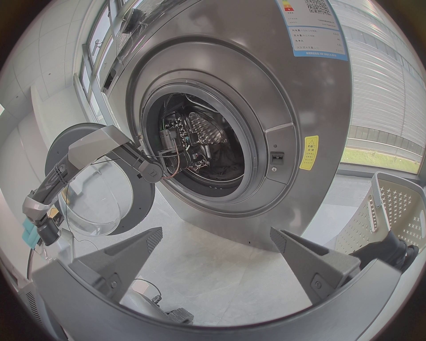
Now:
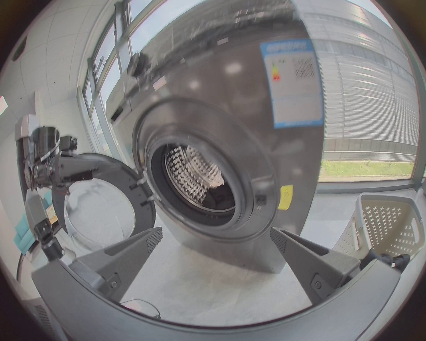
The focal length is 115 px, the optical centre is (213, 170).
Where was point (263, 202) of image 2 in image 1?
[280, 160]
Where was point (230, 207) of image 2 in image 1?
[237, 176]
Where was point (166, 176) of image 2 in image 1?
[163, 141]
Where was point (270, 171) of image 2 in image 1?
[291, 115]
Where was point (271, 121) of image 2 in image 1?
[290, 49]
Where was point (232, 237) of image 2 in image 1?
[238, 210]
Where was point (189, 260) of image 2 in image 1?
[192, 236]
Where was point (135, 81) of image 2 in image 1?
[128, 36]
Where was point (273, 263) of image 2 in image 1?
hidden
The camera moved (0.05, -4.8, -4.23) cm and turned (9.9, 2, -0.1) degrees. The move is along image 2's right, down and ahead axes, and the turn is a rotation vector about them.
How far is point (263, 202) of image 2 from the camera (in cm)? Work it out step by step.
In image 1: (280, 160)
Lens distortion: too large to triangulate
Depth ≈ 21.5 cm
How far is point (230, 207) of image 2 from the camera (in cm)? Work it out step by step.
In image 1: (237, 176)
Lens distortion: small
Corrected for the turn = (237, 176) rotated by (-9.9, -2, 0.1) degrees = (233, 196)
Parallax in y = 196 − 207 = -11 px
Pixels from centre = 196 − 170 = 26 px
Depth = (focal length × move down − pixels from centre × move ahead) ÷ parallax = (115 × (-4.8) − 26 × (-4.23)) ÷ (-11) = (-552 − (-109.98)) ÷ (-11) = -442.02 ÷ (-11) = 40.2 cm
